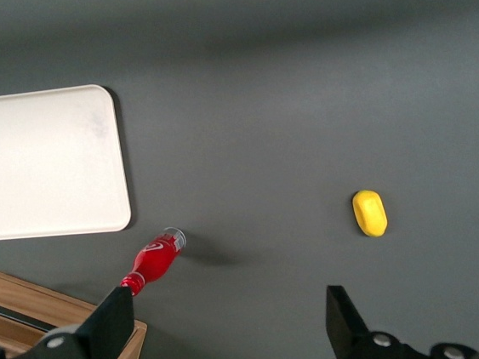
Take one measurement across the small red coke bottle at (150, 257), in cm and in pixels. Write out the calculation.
Real size ~ 5.0 cm
Opposite edges: (140, 250), (166, 270)
Size in pixels = sqrt((166 - 140)**2 + (270 - 250)**2) = 33 px
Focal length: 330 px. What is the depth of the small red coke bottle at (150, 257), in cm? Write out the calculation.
Distance from the camera = focal length * real size / size in pixels = 330 * 5.0 / 33 = 50.0 cm
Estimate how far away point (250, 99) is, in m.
0.56
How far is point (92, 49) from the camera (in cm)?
56.8
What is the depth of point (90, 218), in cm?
61.4
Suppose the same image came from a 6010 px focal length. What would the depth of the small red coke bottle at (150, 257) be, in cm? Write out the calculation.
Distance from the camera = focal length * real size / size in pixels = 6010 * 5.0 / 33 = 910.6 cm
